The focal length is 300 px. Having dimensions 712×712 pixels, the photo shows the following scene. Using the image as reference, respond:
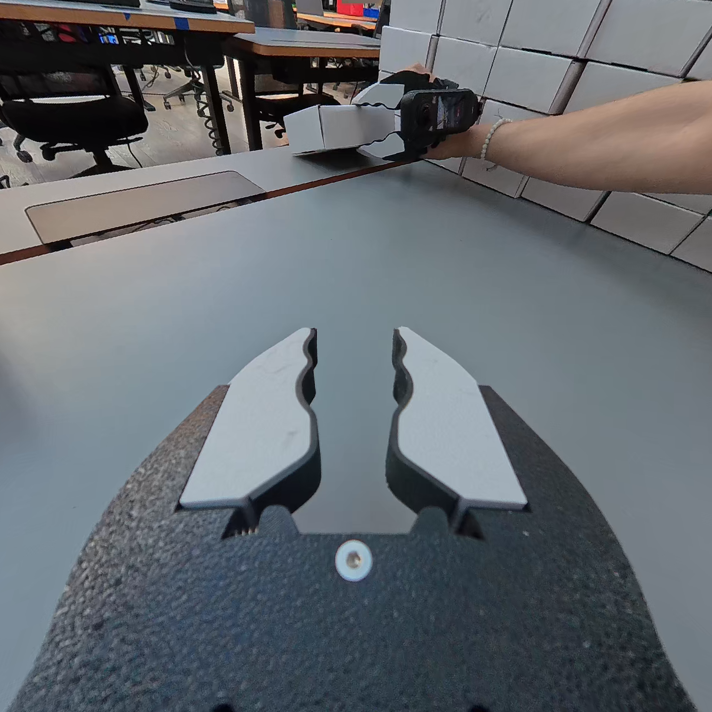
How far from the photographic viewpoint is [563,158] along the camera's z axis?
0.355 metres

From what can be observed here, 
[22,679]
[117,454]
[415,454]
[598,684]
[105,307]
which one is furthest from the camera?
[105,307]

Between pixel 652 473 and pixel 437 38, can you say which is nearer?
pixel 652 473

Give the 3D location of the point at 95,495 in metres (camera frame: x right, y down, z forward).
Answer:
(-0.140, 0.075, 0.161)

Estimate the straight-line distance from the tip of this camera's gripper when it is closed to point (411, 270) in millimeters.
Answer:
212

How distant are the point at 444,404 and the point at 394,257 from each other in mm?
290

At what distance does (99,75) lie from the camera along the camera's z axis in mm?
1525

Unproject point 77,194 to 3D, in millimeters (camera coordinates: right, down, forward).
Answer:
(-343, -198, 368)

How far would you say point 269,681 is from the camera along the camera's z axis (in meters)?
0.038

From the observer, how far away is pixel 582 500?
6.2 cm

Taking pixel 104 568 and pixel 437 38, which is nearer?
pixel 104 568

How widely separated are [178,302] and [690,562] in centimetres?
39.2

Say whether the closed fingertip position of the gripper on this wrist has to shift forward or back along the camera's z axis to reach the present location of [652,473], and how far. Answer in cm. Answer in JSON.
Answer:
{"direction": "forward", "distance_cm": 5.6}

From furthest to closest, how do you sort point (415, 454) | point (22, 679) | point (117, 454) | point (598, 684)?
point (117, 454) > point (22, 679) > point (415, 454) > point (598, 684)

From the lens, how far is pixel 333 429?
199 mm

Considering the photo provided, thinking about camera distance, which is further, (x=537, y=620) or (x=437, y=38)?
(x=437, y=38)

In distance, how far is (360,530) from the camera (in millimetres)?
162

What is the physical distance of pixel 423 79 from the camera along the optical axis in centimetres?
39.9

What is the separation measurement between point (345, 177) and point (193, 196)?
23.2 centimetres

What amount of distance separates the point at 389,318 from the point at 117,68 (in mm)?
5353

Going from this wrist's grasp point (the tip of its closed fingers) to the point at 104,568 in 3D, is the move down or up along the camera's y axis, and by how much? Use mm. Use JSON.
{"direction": "down", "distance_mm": 47}

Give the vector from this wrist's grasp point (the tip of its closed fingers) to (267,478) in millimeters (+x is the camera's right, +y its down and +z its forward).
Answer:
(-19, 38, -78)

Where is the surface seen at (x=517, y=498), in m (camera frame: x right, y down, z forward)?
(0.034, 0.030, 0.062)

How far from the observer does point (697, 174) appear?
29.1 cm

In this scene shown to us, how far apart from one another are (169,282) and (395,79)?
0.409 metres

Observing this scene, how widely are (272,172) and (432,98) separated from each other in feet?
0.829

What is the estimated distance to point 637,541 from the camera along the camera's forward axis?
0.563ft
